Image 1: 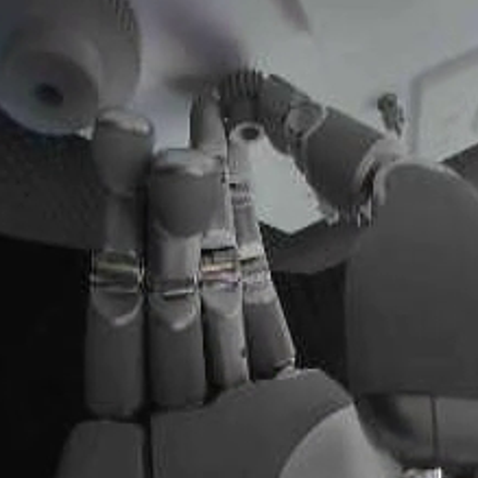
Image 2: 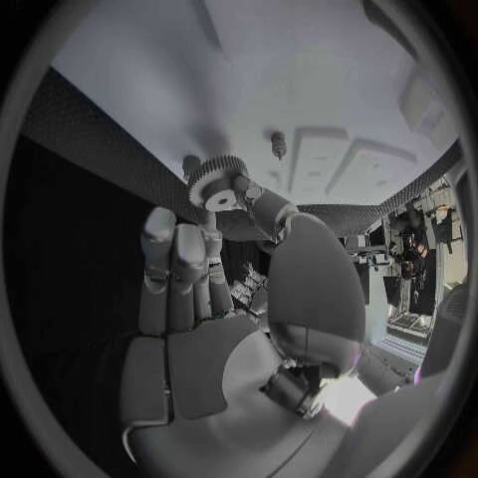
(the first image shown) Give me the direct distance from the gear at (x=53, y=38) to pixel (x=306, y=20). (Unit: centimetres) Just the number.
9.0
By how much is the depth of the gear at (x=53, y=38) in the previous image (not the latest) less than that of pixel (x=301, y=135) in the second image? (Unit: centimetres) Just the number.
3.2
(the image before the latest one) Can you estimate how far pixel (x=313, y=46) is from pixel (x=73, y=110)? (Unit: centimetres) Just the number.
9.8
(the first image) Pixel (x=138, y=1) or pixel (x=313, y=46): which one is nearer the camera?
pixel (x=138, y=1)
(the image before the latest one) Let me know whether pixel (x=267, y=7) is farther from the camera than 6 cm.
Yes
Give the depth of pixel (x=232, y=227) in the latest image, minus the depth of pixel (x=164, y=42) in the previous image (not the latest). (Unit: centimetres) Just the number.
37.1
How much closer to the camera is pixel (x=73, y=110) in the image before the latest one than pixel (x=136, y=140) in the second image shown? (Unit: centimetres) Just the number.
2.5
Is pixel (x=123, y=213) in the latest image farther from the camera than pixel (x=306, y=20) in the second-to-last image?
Yes
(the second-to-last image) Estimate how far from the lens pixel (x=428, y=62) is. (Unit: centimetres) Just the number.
12.9
